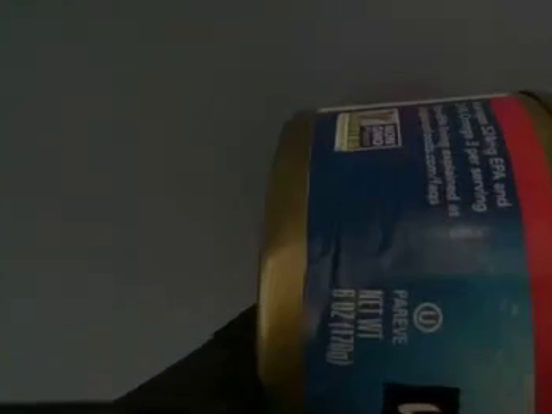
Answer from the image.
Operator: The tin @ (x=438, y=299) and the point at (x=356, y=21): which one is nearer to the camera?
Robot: I'd say the tin @ (x=438, y=299).
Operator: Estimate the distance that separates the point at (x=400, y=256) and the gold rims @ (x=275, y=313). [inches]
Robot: Around 0.7 in, point to point.
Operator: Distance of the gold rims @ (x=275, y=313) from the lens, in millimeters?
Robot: Close to 71 mm.
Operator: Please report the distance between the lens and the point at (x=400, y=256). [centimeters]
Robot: Somewhere near 6.8 cm.
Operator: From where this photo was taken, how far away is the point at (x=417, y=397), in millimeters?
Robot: It's 65 mm away.
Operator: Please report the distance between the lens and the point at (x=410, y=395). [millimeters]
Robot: 65 mm from the camera.
